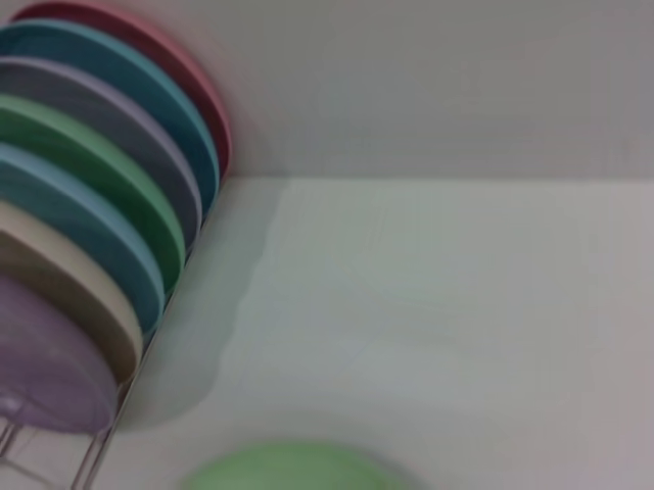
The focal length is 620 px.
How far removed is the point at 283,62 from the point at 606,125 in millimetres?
213

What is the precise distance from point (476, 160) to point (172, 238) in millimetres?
220

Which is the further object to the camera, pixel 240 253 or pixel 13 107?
pixel 240 253

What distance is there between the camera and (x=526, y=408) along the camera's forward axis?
351mm

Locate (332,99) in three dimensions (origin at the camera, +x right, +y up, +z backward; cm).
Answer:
(-0.1, 10.4, -43.7)

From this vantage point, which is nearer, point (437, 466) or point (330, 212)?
point (437, 466)

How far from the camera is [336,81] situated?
0.42m

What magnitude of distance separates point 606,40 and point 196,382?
33.2 centimetres

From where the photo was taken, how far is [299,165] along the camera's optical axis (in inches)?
19.97

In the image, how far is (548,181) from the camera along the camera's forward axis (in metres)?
0.44

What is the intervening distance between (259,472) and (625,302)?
23.9 cm

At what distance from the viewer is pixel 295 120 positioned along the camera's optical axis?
46.5 centimetres

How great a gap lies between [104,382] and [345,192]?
0.765 feet

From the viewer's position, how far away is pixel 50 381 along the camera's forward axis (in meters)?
0.36

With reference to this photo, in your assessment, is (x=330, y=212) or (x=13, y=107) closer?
(x=13, y=107)

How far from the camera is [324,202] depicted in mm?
500

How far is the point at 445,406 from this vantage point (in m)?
0.37

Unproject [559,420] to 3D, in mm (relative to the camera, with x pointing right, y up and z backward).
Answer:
(123, -95, -341)

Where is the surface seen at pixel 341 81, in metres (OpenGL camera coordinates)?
(0.005, 0.112, -0.419)

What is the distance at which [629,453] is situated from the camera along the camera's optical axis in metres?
0.32

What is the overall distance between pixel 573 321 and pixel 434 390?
0.307ft
